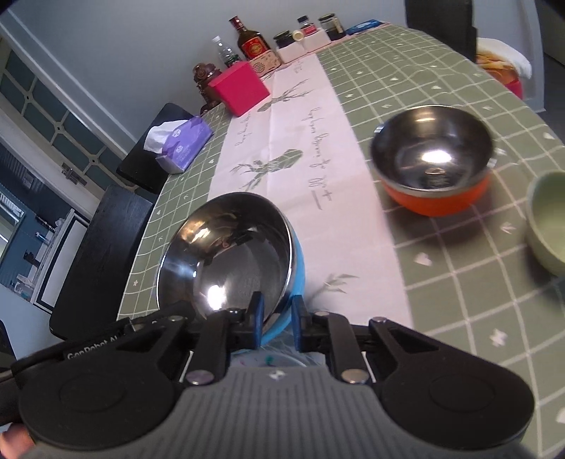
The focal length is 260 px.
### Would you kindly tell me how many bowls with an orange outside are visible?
There is one bowl with an orange outside.

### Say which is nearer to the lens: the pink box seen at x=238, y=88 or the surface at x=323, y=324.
surface at x=323, y=324

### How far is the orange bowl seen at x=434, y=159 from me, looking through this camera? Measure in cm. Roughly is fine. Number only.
23

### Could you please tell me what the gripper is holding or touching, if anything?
The gripper is holding a blue bowl with a shiny, dark metallic inside by its rim.

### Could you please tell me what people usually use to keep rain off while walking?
An umbrella

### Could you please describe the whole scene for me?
A black gripper reaches over a long table covered with a green checked cloth and a pale pink runner with a plant pattern. Several metallic-lined bowls sit on the table, while boxes, a bottle and jars stand towards the far end. Dark chairs are placed around the table.

